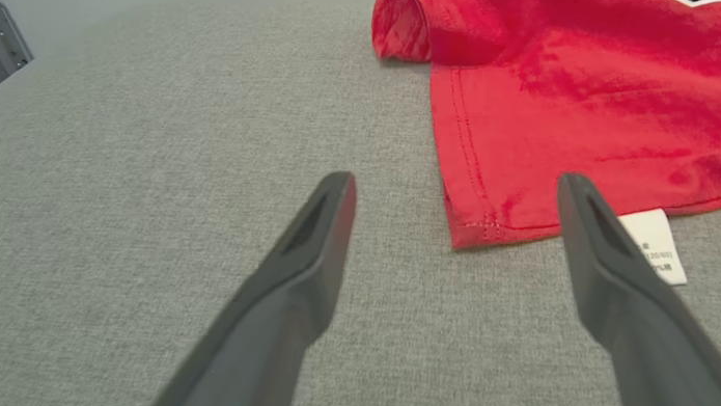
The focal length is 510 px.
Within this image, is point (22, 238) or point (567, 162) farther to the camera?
point (22, 238)

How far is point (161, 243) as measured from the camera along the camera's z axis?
0.227 metres

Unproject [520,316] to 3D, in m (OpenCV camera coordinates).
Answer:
(0.058, 0.041, 0.179)

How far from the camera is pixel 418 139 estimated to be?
251 mm

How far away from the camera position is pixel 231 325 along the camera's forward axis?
0.075 metres

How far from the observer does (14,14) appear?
87.6cm

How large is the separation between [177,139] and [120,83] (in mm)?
92

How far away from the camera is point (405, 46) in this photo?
0.295 m

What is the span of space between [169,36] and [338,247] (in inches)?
13.90

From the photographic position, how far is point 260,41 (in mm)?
357

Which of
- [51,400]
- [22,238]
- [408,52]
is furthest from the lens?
[408,52]

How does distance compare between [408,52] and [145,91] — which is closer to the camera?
[408,52]

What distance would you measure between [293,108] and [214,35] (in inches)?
5.24

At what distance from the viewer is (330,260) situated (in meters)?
0.088

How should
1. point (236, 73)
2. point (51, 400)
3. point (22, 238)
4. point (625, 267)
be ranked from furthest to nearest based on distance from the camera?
point (236, 73) → point (22, 238) → point (51, 400) → point (625, 267)

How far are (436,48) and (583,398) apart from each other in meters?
0.198

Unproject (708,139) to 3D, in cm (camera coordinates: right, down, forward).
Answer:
(15.6, -2.8, 20.4)

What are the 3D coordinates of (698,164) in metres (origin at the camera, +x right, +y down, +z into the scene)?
(0.144, -0.016, 0.195)

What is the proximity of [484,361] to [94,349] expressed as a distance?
0.454ft

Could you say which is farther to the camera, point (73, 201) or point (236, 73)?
point (236, 73)

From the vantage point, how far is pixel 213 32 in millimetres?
380

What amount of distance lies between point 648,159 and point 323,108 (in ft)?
0.556

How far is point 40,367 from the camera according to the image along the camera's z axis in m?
0.197
